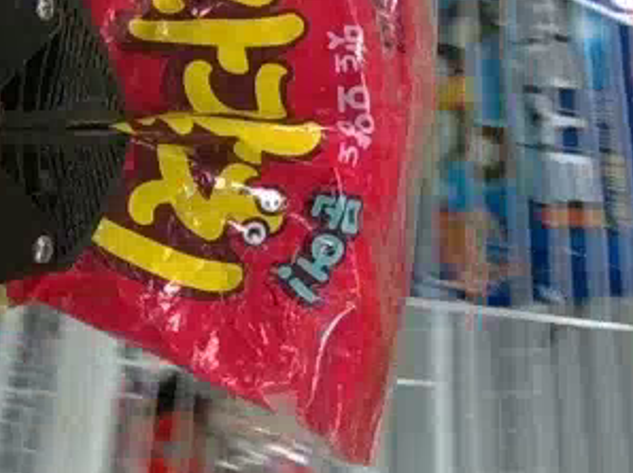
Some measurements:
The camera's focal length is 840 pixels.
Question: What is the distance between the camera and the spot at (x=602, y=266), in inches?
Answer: about 17.1 inches

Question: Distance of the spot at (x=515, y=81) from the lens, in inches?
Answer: about 17.7 inches

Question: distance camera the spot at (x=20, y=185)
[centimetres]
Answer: about 15.3 centimetres

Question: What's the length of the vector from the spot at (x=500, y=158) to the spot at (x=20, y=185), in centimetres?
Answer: about 33.7 centimetres

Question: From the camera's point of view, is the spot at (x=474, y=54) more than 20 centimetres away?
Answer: yes

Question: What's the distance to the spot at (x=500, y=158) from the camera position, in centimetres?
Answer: about 45.2 centimetres

